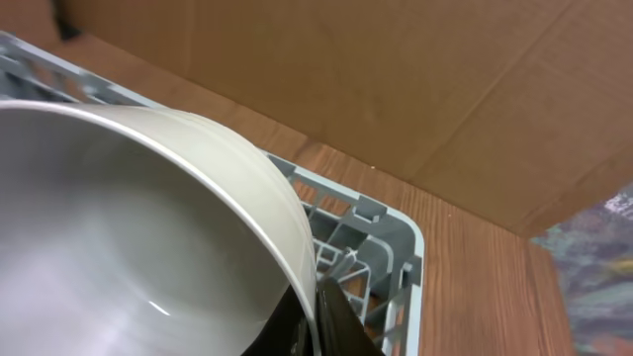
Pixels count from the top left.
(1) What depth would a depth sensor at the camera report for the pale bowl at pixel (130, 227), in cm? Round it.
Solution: About 14 cm.
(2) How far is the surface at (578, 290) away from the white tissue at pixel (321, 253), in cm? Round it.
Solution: No white tissue visible.
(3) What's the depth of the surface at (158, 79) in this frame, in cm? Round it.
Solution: About 47 cm.
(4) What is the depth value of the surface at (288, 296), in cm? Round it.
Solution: About 8 cm.
